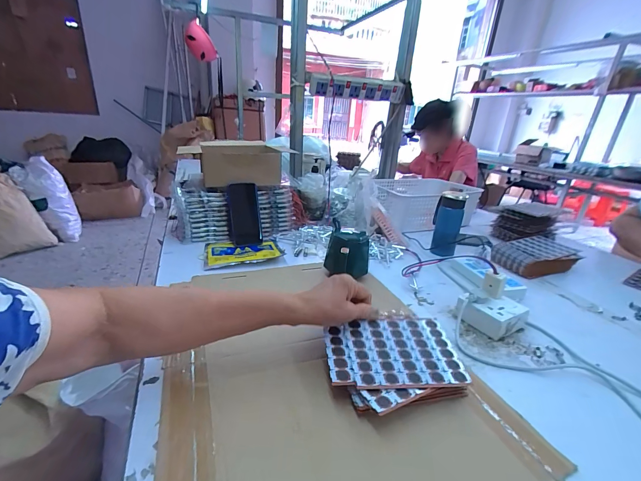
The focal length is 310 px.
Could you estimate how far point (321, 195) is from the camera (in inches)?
43.13

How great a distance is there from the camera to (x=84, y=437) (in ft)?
2.604

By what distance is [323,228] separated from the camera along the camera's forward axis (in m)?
0.944

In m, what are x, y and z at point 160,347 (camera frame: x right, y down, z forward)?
(-0.187, 0.126, 0.358)

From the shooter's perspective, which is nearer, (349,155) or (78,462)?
(78,462)

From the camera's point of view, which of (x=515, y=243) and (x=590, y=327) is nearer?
(x=590, y=327)

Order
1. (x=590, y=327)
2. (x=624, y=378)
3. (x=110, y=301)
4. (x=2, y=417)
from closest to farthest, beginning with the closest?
(x=110, y=301) < (x=624, y=378) < (x=590, y=327) < (x=2, y=417)

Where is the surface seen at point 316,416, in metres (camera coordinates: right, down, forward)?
(-0.005, 0.210, 0.364)

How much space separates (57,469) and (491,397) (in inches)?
39.66

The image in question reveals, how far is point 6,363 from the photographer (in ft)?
0.734

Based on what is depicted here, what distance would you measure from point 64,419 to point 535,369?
0.971 meters

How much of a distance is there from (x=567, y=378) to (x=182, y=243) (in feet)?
2.761

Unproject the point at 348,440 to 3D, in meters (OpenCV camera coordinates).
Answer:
(0.031, 0.223, 0.341)

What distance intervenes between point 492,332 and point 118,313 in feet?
1.842

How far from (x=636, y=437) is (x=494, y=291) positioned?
256mm

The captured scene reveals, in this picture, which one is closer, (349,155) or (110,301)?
(110,301)

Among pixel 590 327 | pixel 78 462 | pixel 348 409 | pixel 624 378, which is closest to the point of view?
pixel 348 409

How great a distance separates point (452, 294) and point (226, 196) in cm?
60.2

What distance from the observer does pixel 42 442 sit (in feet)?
2.199

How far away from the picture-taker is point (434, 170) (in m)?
1.854

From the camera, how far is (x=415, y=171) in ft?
6.407

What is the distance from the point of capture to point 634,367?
488mm

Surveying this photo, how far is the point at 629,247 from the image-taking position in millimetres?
1027
